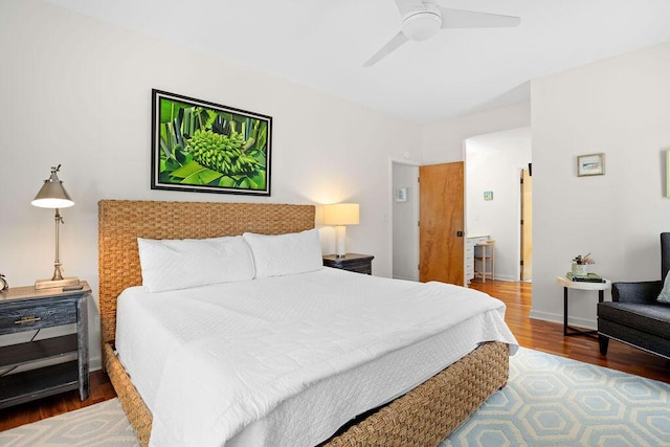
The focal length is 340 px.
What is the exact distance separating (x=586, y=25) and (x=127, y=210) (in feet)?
12.7

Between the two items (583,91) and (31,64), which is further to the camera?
(583,91)

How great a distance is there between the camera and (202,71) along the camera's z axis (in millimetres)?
3105

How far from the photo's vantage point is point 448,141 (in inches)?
209

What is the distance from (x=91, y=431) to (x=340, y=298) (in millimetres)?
1532

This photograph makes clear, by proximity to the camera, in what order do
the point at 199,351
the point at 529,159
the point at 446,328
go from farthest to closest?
the point at 529,159 > the point at 446,328 > the point at 199,351

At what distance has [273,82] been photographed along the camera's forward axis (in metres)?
3.64

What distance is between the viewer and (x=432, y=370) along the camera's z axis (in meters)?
1.65

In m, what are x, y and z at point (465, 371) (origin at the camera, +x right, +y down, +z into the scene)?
(0.69, 0.79, 1.81)

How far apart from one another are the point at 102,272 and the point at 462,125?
4.84m

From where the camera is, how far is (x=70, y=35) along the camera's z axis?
2.46 meters

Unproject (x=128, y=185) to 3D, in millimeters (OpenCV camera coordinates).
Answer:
(-1650, -301, 2717)

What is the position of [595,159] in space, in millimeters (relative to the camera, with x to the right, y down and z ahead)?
(2626, -645, 3438)

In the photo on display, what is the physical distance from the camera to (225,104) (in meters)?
3.26

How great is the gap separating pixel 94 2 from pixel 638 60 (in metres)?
4.59

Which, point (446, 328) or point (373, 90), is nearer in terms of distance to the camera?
point (446, 328)

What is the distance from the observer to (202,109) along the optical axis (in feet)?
10.1

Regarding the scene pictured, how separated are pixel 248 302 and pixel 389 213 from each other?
10.8ft

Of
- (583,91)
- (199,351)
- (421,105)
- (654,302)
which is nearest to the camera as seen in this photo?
(199,351)

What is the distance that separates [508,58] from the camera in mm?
3246

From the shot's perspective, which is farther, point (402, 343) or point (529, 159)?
point (529, 159)

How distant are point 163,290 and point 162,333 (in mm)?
895

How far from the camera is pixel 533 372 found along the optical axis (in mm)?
2533
